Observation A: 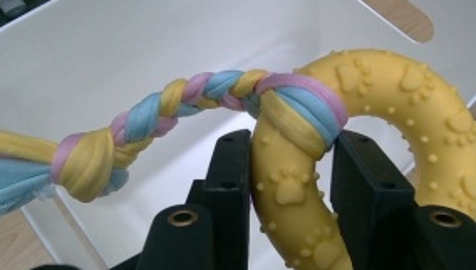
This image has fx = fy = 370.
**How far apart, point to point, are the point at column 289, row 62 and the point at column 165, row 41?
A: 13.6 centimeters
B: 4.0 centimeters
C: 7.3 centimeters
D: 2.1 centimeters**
A

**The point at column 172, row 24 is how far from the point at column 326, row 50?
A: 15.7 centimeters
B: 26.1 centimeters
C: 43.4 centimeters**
A

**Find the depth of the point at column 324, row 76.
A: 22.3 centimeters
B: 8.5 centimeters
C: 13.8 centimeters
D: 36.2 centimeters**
B

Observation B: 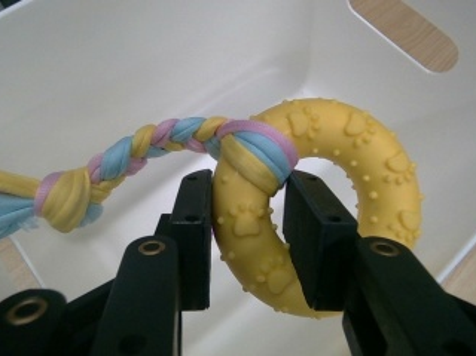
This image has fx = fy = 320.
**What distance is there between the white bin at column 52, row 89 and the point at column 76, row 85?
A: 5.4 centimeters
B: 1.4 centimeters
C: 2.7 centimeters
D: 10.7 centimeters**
B

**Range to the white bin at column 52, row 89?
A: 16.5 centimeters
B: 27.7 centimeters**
A

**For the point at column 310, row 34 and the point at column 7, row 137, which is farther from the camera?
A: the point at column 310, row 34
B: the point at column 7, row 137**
A

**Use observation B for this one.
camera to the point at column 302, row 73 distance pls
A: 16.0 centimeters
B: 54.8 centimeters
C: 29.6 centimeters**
C

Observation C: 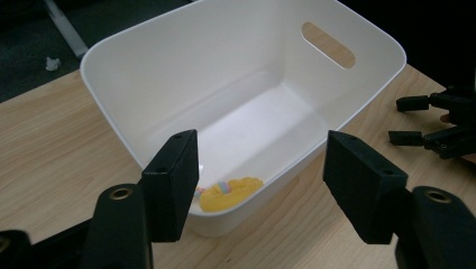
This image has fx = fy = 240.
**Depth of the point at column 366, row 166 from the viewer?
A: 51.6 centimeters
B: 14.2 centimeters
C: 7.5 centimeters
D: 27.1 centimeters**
C

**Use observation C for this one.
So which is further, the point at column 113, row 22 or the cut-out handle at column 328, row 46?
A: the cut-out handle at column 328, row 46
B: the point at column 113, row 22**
B

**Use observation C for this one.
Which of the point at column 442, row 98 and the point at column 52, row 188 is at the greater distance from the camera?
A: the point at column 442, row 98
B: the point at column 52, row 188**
A

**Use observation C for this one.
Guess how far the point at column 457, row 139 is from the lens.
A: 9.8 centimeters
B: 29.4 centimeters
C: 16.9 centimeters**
B

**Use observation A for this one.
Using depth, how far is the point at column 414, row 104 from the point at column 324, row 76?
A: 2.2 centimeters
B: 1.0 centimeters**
A

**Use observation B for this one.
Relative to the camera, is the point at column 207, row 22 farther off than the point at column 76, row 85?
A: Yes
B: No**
A

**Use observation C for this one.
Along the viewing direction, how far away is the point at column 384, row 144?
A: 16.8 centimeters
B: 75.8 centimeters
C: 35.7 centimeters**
C

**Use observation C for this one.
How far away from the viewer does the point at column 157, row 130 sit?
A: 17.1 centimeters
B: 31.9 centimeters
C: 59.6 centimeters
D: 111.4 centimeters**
B

